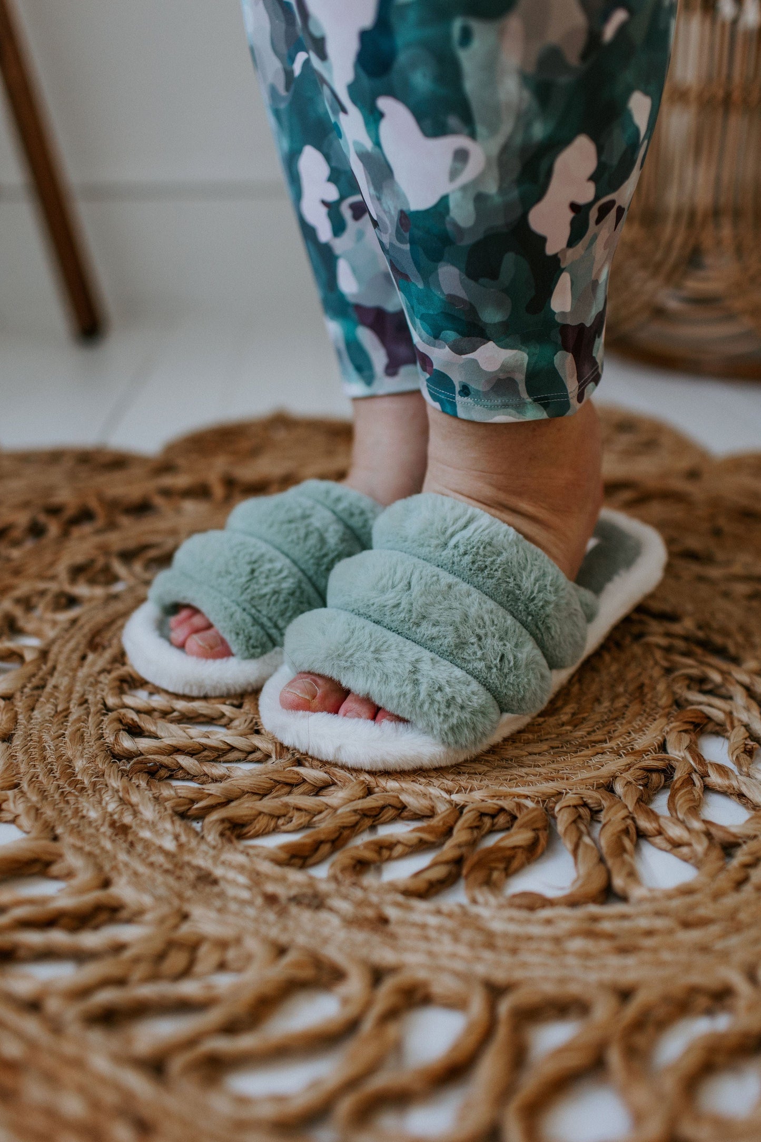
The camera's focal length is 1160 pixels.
estimated depth of the green fuzzy slipper near <455, 631> (meters):
0.60
